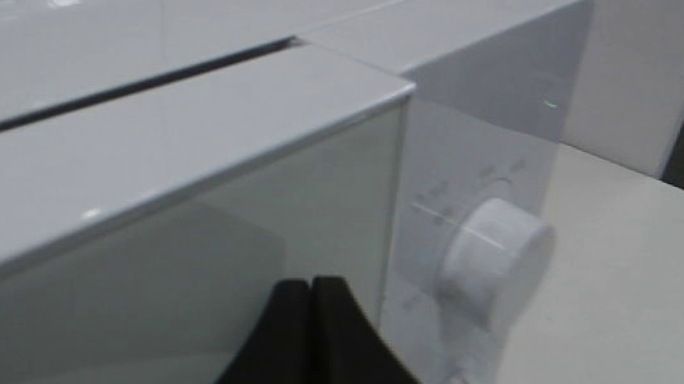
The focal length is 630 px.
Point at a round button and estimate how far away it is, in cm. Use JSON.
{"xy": [498, 254], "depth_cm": 17.1}
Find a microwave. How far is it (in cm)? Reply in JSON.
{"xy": [249, 113], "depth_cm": 11.0}
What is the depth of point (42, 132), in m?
0.10
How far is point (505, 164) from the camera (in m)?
0.18
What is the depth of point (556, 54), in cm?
17.3
